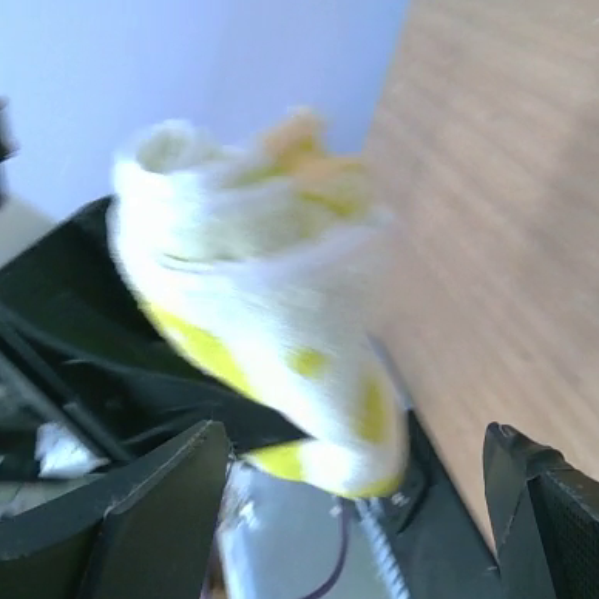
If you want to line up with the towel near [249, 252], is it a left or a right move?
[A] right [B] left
B
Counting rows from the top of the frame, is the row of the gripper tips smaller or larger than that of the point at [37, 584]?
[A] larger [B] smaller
B
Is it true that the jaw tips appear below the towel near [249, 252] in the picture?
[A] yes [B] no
A
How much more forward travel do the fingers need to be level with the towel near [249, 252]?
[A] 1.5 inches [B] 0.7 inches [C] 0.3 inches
A
